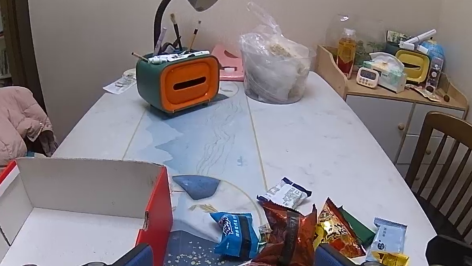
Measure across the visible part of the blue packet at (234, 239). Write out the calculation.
Actual size ≈ 6.5 cm
Endpoints: (234, 213), (234, 256)
Apparent size = 256 - 213 = 43 px
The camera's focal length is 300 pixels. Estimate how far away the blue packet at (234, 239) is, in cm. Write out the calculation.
Depth = focal length * actual size / apparent size = 300 * 6.5 / 43 = 45.3 cm
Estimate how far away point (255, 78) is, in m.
0.85
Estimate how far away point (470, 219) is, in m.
0.86
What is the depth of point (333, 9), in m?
1.06
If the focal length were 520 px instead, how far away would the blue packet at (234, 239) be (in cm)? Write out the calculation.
Depth = focal length * actual size / apparent size = 520 * 6.5 / 43 = 78.6 cm
